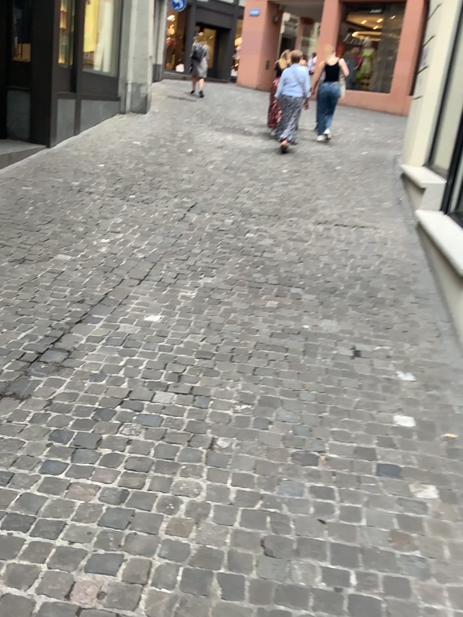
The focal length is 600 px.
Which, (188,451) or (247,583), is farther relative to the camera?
(188,451)

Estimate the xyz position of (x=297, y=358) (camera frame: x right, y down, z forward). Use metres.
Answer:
(0.36, 0.27, 3.25)

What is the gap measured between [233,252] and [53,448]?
2838mm

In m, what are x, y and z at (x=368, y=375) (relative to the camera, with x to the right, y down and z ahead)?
(0.72, 0.35, 3.13)

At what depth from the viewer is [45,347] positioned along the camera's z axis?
122 inches

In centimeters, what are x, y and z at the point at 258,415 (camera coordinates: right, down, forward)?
(12, 47, 267)

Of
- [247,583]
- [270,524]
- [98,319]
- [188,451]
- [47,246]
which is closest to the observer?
[247,583]

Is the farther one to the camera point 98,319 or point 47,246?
point 47,246

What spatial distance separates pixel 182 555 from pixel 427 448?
3.91 ft

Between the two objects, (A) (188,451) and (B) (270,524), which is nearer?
(B) (270,524)

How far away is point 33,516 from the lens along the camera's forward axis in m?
1.93

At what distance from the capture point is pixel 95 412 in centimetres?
257

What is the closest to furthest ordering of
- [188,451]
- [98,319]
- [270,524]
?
1. [270,524]
2. [188,451]
3. [98,319]

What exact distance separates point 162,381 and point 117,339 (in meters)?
0.52

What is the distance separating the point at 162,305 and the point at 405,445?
1818mm

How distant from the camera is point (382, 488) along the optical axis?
2.24 meters

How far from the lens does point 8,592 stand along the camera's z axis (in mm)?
1646

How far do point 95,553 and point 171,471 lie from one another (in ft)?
1.53

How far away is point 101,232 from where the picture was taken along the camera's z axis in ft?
16.1

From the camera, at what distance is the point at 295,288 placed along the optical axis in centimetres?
426

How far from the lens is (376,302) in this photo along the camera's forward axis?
4.17 metres

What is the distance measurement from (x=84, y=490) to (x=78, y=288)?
6.67 ft

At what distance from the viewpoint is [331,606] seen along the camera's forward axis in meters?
1.72
